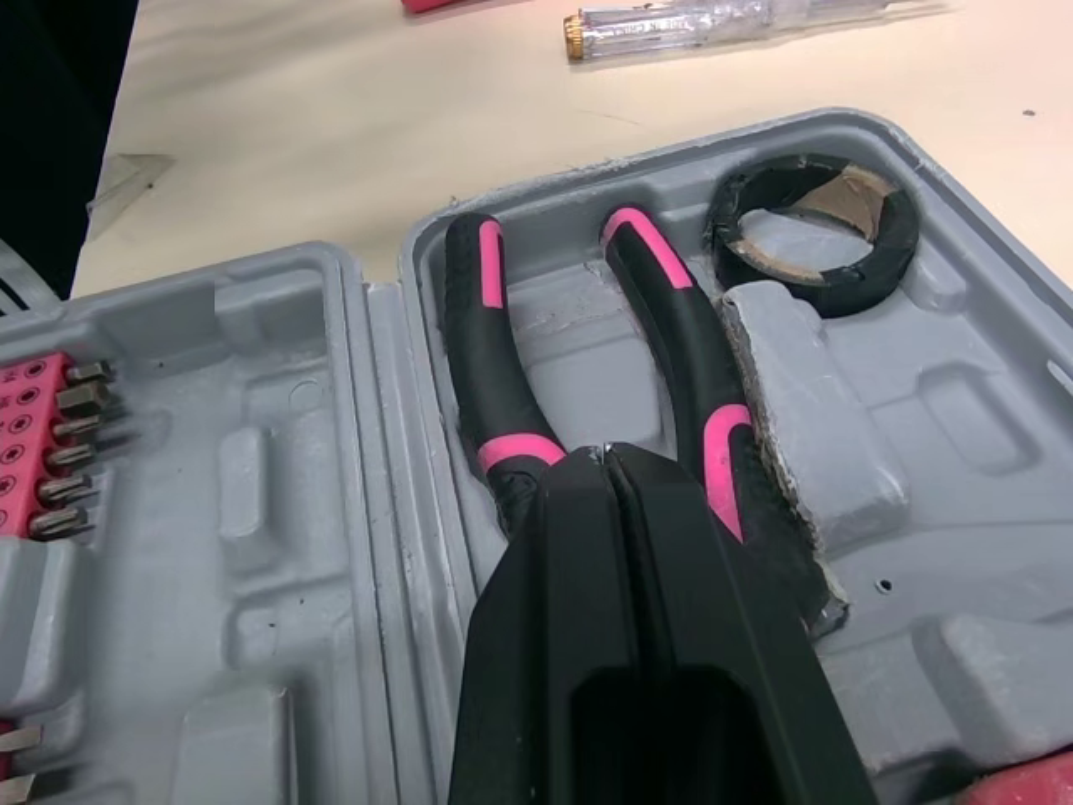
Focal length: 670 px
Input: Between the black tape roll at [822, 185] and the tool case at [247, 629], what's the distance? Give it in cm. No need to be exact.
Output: 15 cm.
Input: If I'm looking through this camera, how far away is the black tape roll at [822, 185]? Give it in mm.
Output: 150 mm.
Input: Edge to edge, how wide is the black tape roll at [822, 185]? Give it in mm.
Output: 42 mm.
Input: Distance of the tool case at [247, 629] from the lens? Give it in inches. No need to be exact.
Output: 4 in.
